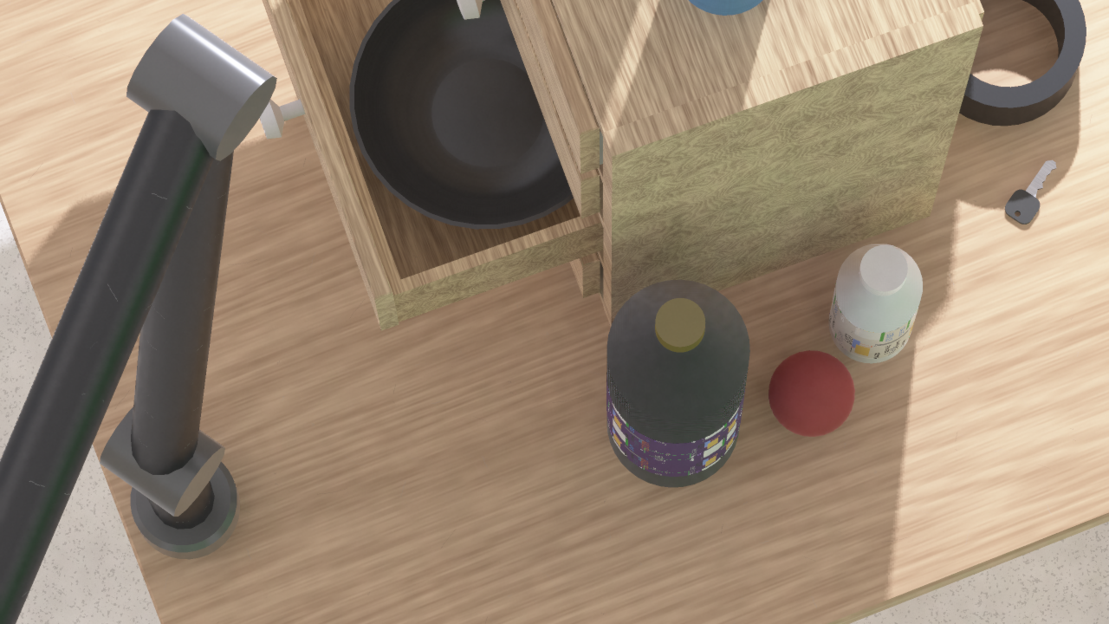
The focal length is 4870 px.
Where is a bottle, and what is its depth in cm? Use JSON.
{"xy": [875, 302], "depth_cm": 309.0}
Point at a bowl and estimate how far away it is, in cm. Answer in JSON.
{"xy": [454, 117], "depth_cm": 311.9}
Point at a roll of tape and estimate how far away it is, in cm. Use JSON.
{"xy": [1040, 90], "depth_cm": 320.9}
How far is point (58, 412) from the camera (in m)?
2.502
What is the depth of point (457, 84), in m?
3.124
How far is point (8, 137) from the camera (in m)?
3.259
